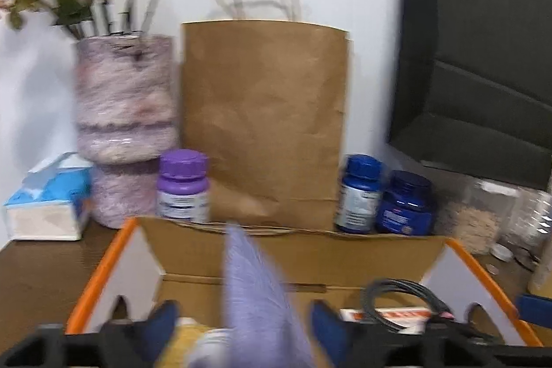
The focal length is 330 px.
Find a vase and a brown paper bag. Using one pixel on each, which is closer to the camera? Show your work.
Vase: pixel (125, 100), depth ~ 31.7 cm
Brown paper bag: pixel (262, 86), depth ~ 35.4 cm
Compare the depths: 31.7 < 35.4
Answer: vase
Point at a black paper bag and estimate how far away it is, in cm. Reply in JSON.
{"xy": [486, 36], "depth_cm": 26.6}
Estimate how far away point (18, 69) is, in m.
0.41
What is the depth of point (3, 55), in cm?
39.1
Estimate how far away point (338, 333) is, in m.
0.11
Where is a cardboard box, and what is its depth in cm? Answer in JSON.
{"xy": [154, 262], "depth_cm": 30.8}
